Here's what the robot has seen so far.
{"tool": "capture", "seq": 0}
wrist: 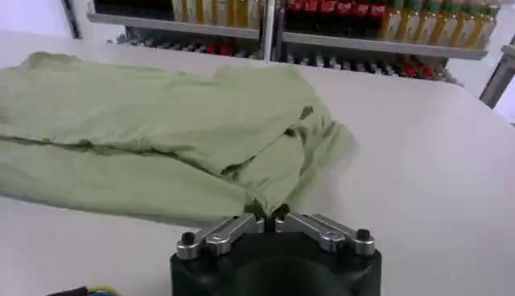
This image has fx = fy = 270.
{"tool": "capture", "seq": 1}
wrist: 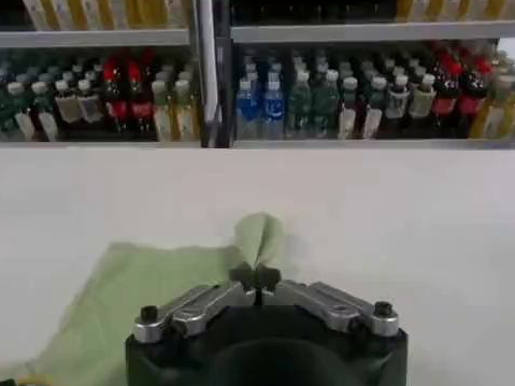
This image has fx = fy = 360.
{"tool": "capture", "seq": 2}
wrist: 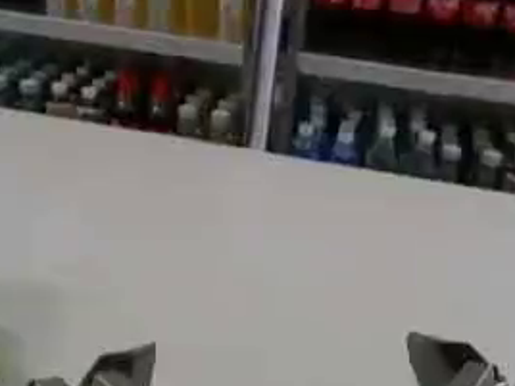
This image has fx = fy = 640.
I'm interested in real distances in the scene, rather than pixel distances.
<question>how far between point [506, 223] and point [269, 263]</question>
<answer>22.3 cm</answer>
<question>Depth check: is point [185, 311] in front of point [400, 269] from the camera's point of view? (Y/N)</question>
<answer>Y</answer>
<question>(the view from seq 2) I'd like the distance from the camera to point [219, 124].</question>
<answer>135.1 cm</answer>
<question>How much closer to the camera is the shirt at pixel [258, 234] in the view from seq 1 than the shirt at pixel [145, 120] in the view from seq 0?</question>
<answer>10.8 cm</answer>
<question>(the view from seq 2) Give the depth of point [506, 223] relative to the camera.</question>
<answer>52.8 cm</answer>
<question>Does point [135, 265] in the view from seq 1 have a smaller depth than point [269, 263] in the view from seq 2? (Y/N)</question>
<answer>Y</answer>
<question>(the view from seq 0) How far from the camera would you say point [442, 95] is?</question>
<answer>52.0 cm</answer>
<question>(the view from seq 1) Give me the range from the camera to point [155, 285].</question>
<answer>22.4 cm</answer>
